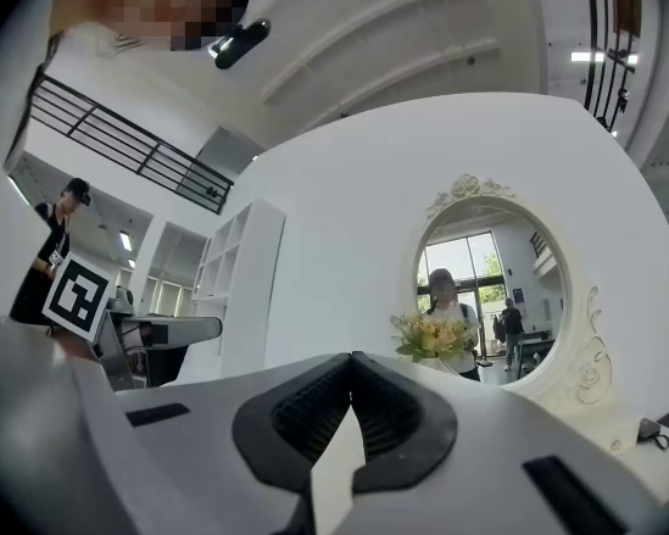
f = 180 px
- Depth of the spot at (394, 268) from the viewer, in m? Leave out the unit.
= 0.649
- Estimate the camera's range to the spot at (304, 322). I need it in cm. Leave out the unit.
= 84.8
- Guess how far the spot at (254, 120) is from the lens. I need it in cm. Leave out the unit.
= 364.3
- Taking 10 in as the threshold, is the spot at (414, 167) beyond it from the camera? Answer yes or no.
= Yes
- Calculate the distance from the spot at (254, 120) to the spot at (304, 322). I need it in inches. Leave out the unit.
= 202.1
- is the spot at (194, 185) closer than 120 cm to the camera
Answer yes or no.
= No
